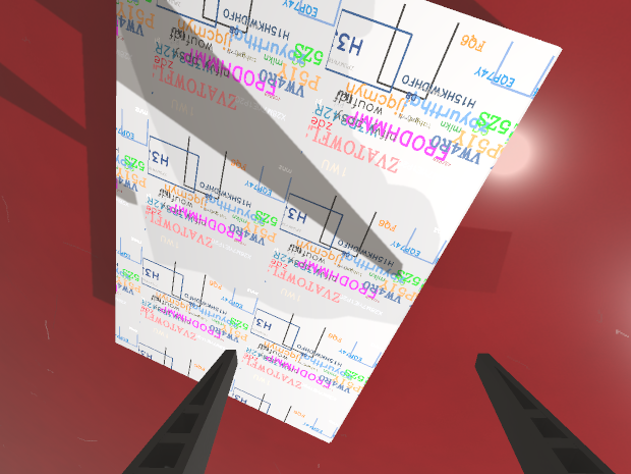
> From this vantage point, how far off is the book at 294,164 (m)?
0.116 meters
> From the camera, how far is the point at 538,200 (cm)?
11.4 centimeters
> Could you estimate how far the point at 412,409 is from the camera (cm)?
17.8 centimeters
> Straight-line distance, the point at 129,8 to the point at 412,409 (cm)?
22.4 centimeters
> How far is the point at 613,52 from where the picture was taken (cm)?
9.1 centimeters
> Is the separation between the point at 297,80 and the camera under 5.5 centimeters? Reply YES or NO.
NO
